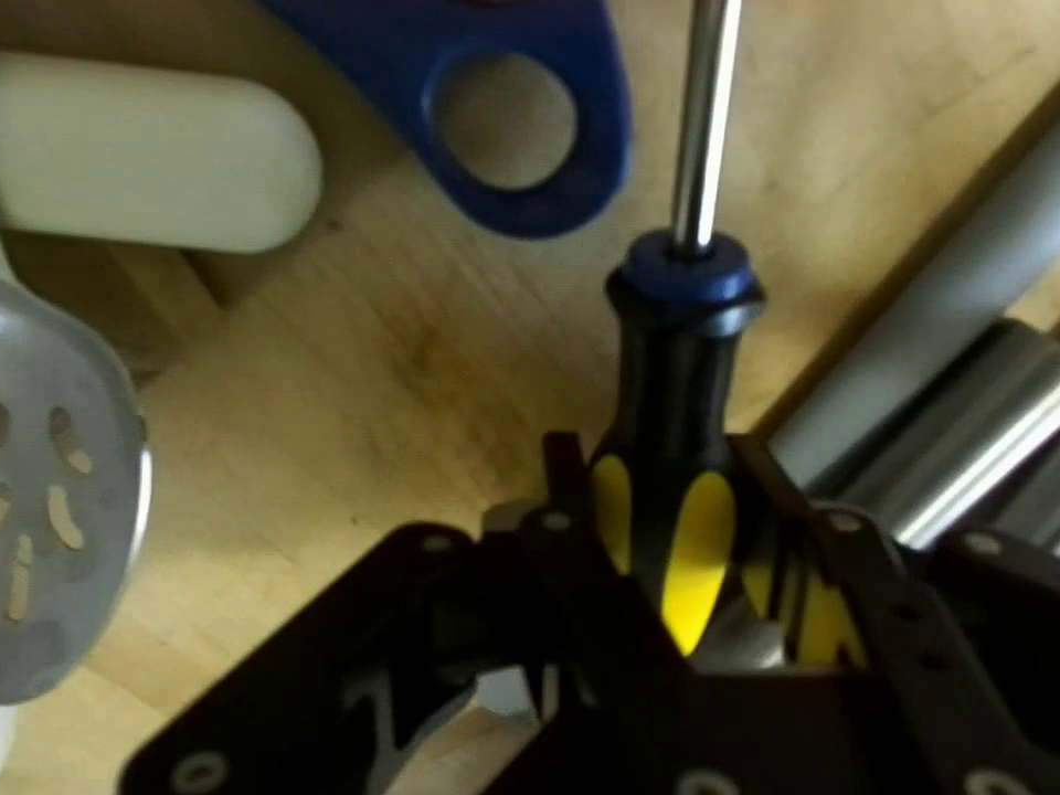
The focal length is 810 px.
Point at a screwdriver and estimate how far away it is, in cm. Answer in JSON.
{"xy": [684, 288], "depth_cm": 13.1}
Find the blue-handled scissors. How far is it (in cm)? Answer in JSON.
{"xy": [393, 42], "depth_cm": 13.3}
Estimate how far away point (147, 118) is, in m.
0.132
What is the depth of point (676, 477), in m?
0.144
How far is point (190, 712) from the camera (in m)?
0.087
